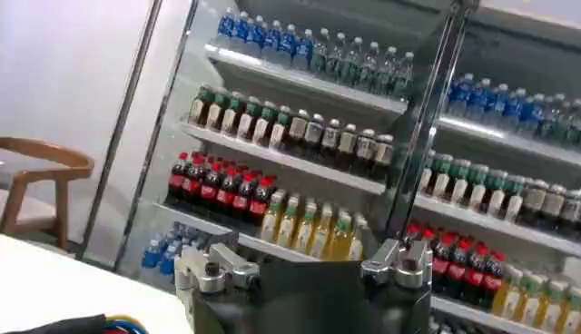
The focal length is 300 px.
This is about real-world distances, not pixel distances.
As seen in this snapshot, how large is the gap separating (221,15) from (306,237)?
1020 millimetres

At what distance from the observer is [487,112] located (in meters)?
1.213

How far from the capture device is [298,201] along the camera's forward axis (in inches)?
48.62

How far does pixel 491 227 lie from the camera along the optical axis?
1.162m

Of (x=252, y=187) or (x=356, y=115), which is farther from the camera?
(x=356, y=115)

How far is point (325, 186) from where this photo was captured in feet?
5.118

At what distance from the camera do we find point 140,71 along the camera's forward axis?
1.882 meters

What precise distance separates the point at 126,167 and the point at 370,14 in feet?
5.363

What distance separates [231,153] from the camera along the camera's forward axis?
61.77 inches

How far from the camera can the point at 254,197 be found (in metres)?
1.234

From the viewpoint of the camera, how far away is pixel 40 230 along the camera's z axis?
4.642 ft

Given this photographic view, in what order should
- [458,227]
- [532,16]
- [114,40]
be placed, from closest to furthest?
[532,16]
[458,227]
[114,40]

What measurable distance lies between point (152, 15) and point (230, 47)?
2.999 feet

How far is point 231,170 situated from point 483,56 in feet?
3.869

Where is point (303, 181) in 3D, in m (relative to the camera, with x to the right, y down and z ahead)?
(0.049, 0.042, 1.564)

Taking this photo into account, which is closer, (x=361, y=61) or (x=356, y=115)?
(x=361, y=61)

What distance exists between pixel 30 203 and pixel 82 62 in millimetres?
992

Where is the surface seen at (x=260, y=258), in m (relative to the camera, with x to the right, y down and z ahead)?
(-0.155, 0.398, 1.402)

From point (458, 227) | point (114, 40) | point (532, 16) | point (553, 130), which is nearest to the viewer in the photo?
point (532, 16)

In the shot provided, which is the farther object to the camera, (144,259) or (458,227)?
(458,227)

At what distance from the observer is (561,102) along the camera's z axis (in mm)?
1188

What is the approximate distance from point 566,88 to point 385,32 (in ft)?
2.595

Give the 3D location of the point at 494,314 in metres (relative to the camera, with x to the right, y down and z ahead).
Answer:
(0.773, 0.546, 1.147)
